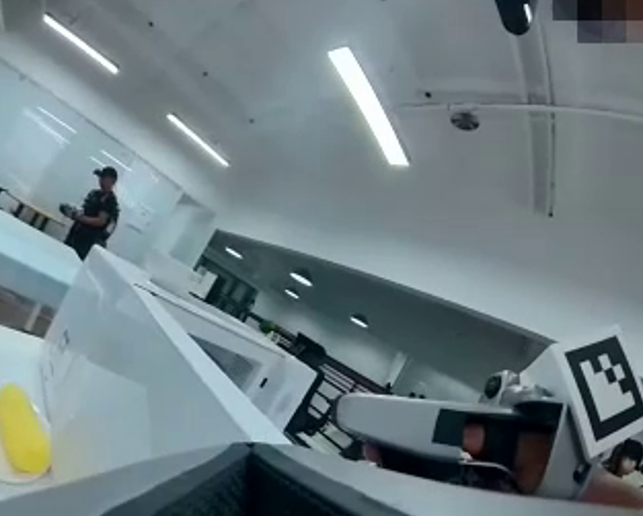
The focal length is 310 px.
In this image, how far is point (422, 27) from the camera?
2370mm

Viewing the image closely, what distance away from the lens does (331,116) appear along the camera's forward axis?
4016mm

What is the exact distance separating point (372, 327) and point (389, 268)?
1.76 metres

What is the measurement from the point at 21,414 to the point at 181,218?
5.86 metres

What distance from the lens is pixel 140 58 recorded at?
4144 mm

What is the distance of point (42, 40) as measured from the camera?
3.05 meters

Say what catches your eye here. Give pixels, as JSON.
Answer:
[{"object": "door", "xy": [130, 362]}]

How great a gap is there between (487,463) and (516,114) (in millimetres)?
3275

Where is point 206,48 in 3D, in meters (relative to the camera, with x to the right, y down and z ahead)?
(-1.428, -2.939, 3.705)

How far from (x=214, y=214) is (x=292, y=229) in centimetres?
210.0

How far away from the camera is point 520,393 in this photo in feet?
0.57

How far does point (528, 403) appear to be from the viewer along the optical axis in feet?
0.50

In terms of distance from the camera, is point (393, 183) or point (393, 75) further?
point (393, 183)

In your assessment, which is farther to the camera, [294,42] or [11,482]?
[294,42]

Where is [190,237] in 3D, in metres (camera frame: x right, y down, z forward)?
(-2.531, -0.443, 5.677)

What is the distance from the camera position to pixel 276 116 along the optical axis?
178.16 inches

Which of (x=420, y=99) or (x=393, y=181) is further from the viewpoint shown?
(x=393, y=181)

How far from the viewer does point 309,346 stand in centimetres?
234.1
